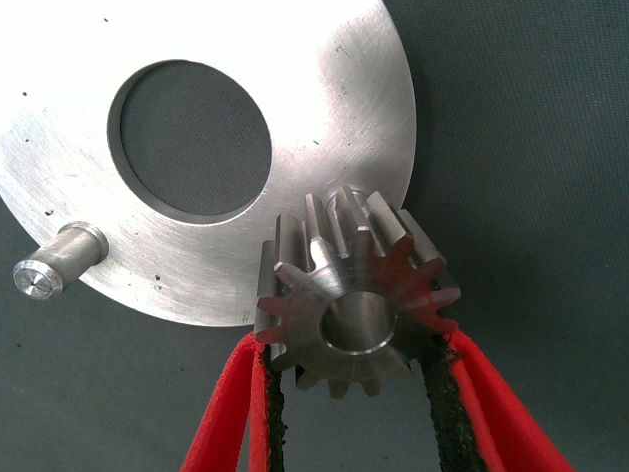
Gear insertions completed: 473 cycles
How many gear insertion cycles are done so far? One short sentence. 473 gear insertion cycles have been completed.
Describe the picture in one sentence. A gripper with red and black fingers holds a metal gear next to a metal disc that has a large central hole and an upright pin, all over a dark surface.
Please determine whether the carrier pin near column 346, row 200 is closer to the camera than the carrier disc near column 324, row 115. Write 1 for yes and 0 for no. 1
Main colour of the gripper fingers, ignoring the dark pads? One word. Red
